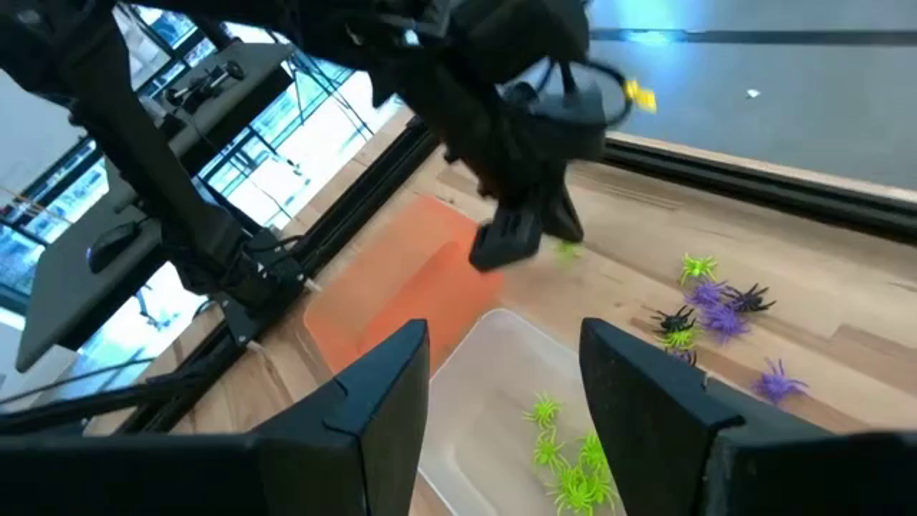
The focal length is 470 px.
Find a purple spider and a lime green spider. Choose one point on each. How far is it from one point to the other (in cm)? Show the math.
Purple spider: at (724, 321), depth ≈ 33.2 cm
Lime green spider: at (549, 457), depth ≈ 33.8 cm
Offset in the image plane ≈ 16.0 cm
Depth offset = 33.8 - 33.2 = 0.6 cm
Straight-line distance = √(offset in the image plane² + depth offset²) = √(16.0² + 0.6²) = 16.0 cm
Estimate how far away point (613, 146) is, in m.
0.477
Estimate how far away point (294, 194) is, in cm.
282.7
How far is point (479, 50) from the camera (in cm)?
28.6
